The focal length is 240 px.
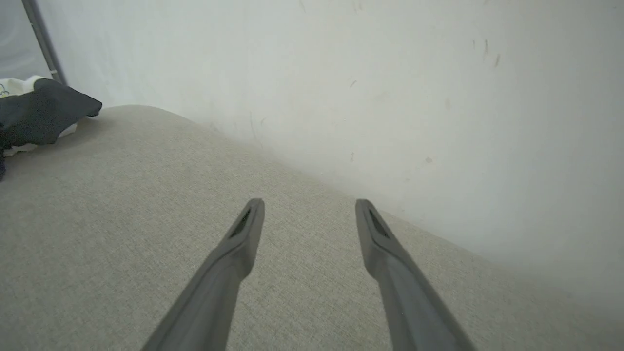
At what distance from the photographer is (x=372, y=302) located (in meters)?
0.199

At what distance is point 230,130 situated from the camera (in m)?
0.619

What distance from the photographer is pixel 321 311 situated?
18.7cm

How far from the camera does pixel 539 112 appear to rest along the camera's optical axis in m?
0.264

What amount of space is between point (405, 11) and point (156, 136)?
0.418 meters

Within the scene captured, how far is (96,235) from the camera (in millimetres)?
214

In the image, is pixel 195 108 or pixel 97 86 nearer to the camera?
pixel 195 108

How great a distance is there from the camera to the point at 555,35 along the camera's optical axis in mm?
230

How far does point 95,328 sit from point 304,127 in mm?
400

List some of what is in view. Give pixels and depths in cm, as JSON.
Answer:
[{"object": "white wall", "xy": [390, 73], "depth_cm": 34.0}]

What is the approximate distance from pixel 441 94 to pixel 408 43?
0.263ft

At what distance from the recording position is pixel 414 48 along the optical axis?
0.310m

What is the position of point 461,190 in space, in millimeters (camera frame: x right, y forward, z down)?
(224, 353, 23)

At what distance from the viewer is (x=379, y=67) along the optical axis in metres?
0.345

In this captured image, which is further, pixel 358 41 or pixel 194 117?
pixel 194 117

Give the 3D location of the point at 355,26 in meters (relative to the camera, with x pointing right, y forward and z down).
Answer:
(0.065, 0.340, -0.213)

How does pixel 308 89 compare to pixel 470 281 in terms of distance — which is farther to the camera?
pixel 308 89

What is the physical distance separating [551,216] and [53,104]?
682 millimetres
